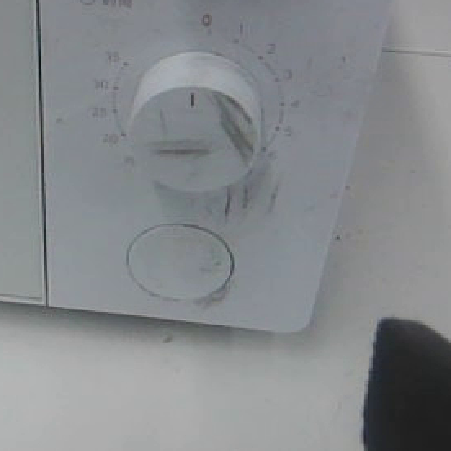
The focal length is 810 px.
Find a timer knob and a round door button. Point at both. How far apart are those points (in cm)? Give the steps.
Timer knob: at (196, 118), depth ≈ 21.9 cm
Round door button: at (180, 263), depth ≈ 27.6 cm
Difference in the image plane ≈ 4.6 cm
Depth difference = 27.6 − 21.9 = 5.7 cm
Straight-line distance = √(difference in the image plane² + depth difference²) = √(4.6² + 5.7²) = 7.3 cm
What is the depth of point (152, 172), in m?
0.233
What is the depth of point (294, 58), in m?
0.224
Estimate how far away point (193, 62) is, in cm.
22.2
